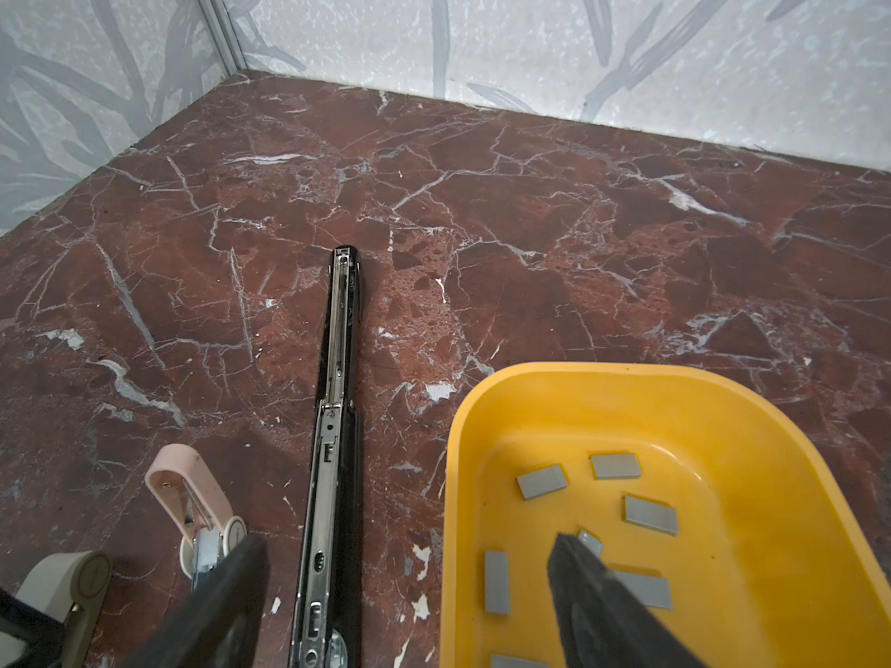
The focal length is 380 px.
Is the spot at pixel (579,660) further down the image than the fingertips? Yes.
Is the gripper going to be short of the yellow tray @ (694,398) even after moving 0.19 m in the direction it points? No.
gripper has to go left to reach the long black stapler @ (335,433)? Yes.
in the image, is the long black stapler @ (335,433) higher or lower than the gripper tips Higher.
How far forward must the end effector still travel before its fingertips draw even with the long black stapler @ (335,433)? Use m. 0.125
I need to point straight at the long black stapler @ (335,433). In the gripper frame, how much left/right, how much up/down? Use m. 0.041 to the left, then 0.070 down
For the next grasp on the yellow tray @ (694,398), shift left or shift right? right
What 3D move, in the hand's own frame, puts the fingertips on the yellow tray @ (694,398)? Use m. 0.157 to the right, then 0.030 down, then 0.102 forward
